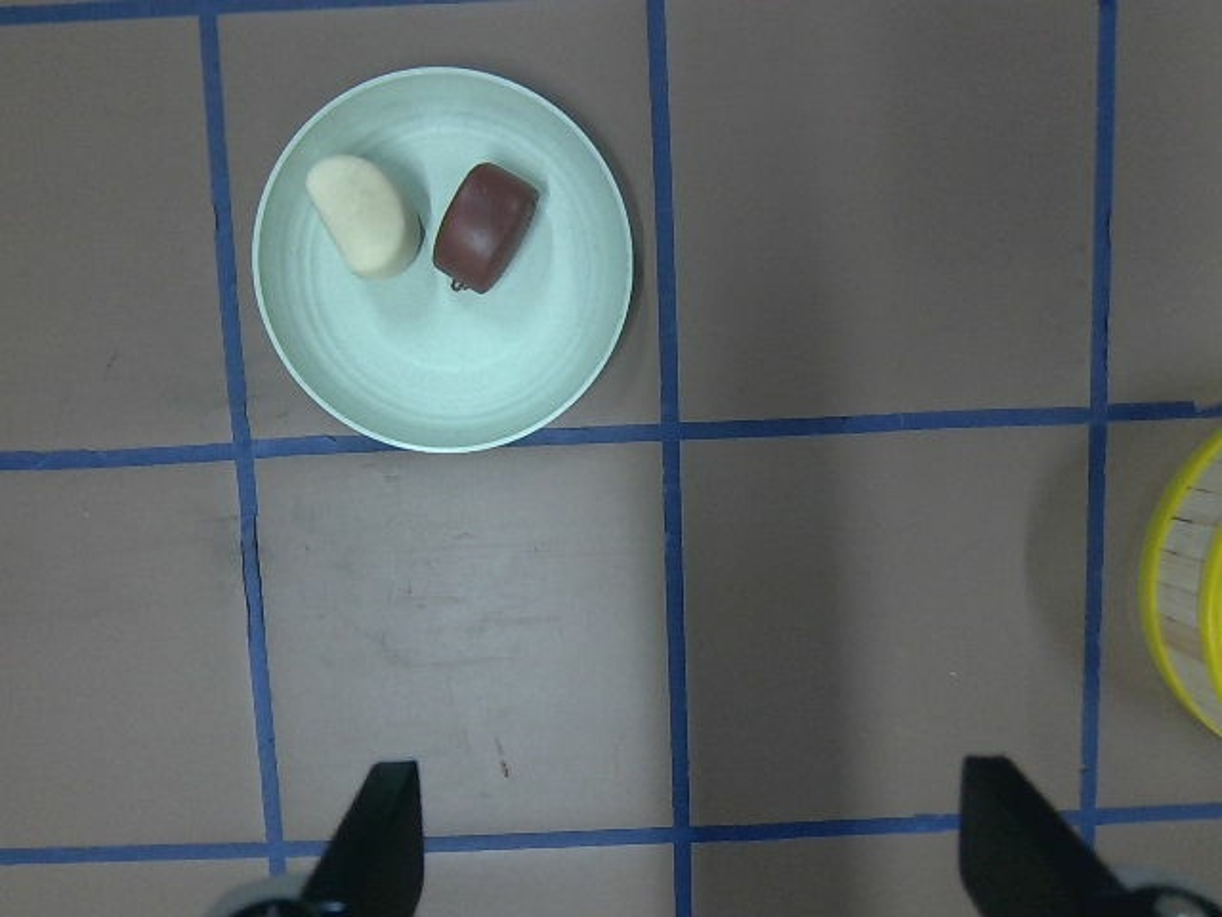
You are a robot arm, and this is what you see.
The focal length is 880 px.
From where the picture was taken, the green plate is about 0.494m away.
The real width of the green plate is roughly 0.200m.
